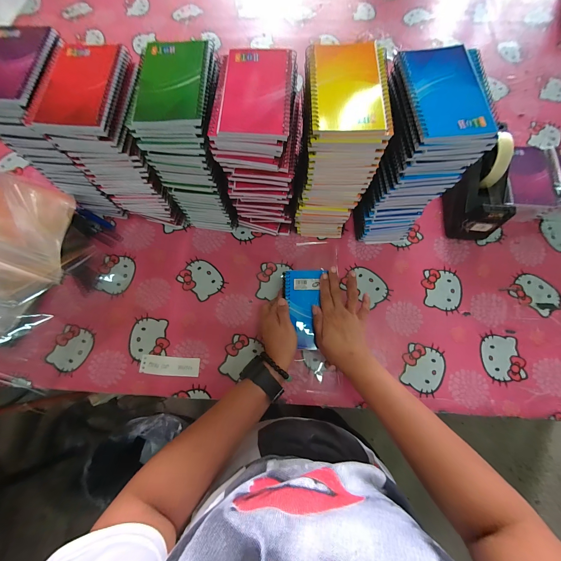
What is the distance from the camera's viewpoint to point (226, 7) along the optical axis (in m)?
0.70

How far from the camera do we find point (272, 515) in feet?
0.60

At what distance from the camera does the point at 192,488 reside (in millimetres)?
271

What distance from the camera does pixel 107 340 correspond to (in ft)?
1.53

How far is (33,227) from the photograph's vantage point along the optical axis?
0.50m

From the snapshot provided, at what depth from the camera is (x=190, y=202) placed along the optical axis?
44.6 centimetres

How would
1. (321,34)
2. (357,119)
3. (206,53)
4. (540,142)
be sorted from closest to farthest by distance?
1. (357,119)
2. (206,53)
3. (540,142)
4. (321,34)

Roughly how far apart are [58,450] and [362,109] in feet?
5.34

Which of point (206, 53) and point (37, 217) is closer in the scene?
point (206, 53)

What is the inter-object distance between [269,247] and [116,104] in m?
0.31

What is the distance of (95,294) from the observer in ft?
1.60

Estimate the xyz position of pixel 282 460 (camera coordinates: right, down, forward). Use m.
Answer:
(0.002, 0.206, 0.285)

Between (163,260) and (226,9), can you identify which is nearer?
(163,260)

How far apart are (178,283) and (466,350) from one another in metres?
0.55

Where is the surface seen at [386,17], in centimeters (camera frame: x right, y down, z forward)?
(29.3, -72.7, 68.7)

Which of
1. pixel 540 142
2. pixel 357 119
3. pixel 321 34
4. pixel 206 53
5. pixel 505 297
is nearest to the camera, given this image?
pixel 357 119

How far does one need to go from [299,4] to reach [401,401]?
3.296 ft

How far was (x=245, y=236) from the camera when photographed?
0.51 metres

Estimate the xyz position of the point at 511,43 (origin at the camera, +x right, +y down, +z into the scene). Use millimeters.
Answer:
(595, -610, 641)

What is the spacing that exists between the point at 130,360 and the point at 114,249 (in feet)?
0.74

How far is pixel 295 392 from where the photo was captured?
0.43 metres

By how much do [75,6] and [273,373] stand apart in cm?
114.2

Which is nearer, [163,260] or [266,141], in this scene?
[266,141]
